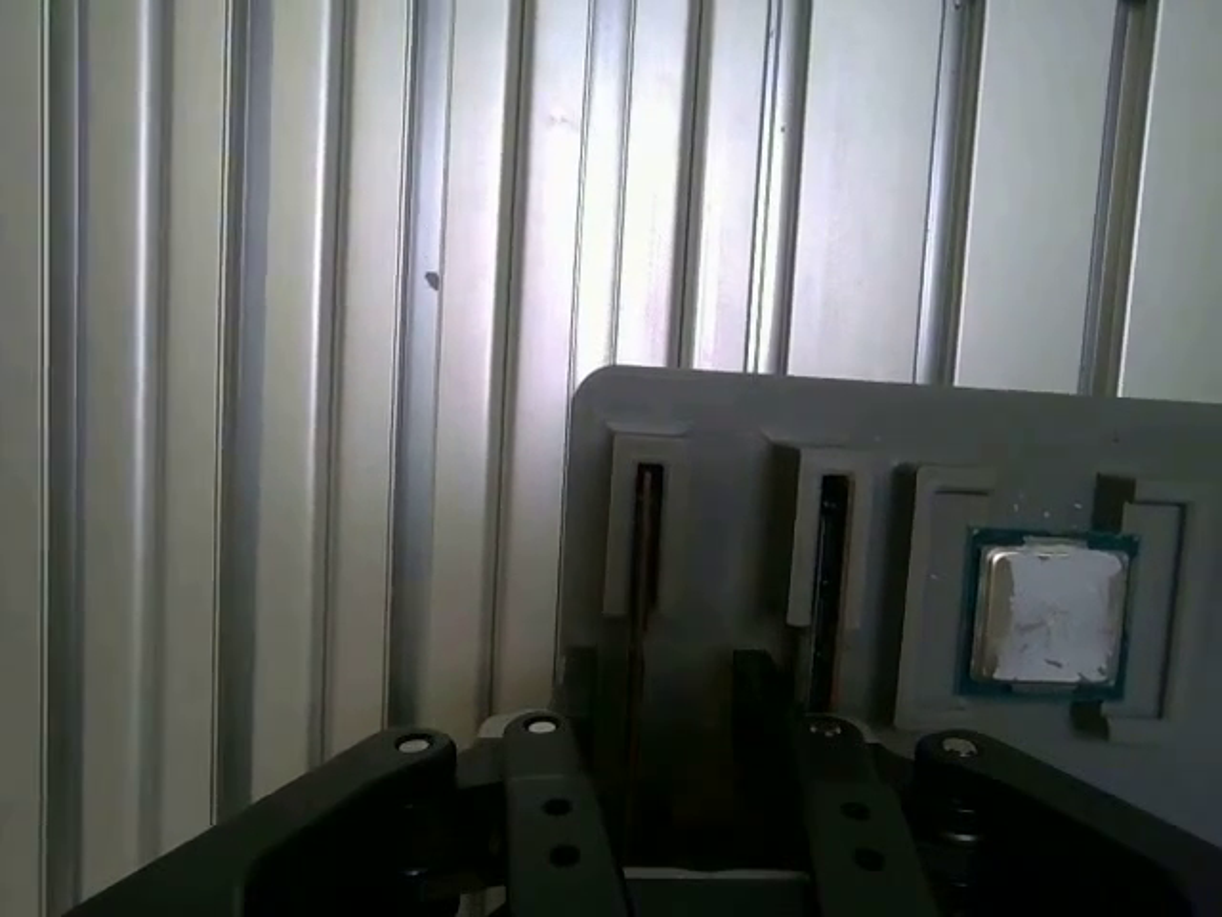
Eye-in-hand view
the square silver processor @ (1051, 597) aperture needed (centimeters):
3.2
